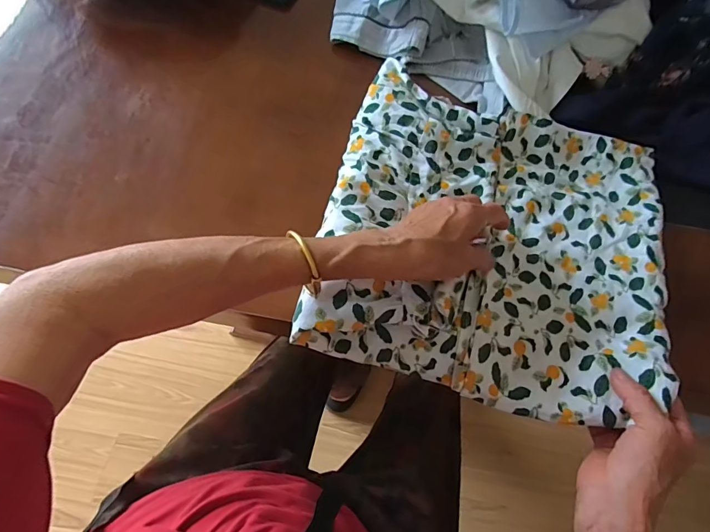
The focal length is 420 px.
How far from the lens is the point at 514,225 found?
424 mm

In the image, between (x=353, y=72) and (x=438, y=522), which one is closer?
(x=438, y=522)

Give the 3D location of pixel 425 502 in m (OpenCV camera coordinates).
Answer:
(0.083, 0.274, 0.482)

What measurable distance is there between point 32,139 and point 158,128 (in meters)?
0.124

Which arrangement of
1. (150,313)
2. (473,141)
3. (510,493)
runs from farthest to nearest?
(510,493) > (473,141) > (150,313)

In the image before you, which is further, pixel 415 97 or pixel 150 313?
pixel 415 97

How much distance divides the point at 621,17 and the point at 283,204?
0.453m

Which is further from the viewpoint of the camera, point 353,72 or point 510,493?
point 510,493

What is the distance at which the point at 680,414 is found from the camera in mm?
322

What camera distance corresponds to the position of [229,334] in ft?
3.551

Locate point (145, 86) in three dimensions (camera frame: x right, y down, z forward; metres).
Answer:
(-0.242, -0.209, 0.509)

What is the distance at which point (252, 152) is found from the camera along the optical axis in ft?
1.526

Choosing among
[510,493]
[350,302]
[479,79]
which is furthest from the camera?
[510,493]

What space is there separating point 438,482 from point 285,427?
0.200 meters

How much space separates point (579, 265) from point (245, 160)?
0.365m

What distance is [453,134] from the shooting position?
1.451 feet

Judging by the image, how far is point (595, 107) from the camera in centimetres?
48.9

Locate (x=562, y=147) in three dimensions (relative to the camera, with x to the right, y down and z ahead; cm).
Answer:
(23.7, -13.6, 46.1)

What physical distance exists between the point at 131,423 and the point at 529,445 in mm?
918

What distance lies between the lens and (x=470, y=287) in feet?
1.294

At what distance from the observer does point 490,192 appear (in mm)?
432

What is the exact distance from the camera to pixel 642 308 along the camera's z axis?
37.4 cm

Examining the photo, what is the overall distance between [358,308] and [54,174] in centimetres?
35.0
